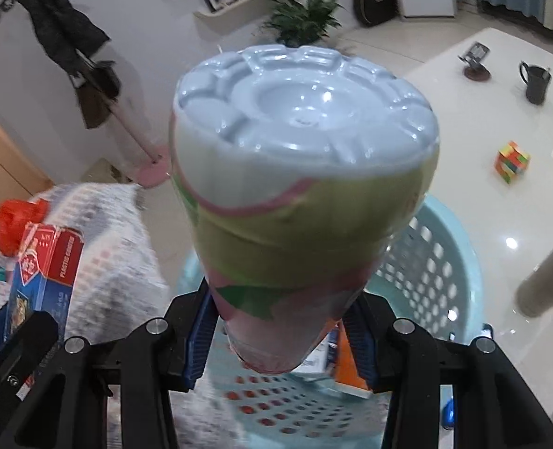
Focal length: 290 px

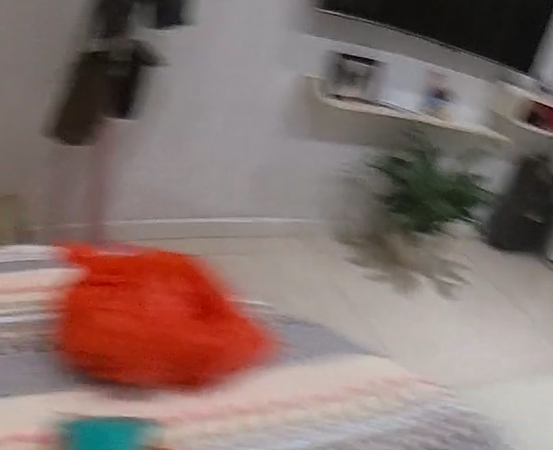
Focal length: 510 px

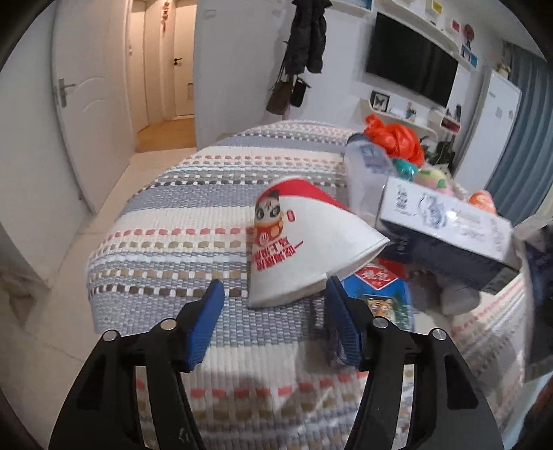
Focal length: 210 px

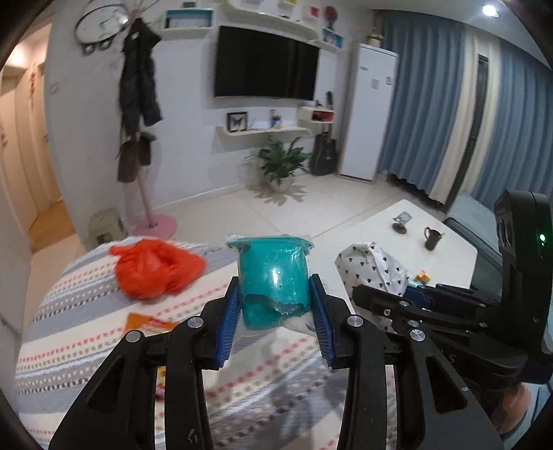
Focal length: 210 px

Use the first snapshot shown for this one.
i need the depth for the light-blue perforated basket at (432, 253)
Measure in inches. The light-blue perforated basket at (432, 253) sits about 9.6 inches away.
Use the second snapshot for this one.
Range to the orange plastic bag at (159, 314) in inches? Estimated at 10.2 inches.
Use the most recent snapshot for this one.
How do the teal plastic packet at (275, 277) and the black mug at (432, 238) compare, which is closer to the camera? The teal plastic packet sits closer.
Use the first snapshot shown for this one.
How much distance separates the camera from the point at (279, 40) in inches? The depth is 60.9 inches.
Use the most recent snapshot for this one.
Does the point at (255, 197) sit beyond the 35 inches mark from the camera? Yes
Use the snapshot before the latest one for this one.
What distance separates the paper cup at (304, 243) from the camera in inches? Looks like 4.9 inches.
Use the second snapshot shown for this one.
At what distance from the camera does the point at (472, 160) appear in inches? Maybe 85.2 inches.
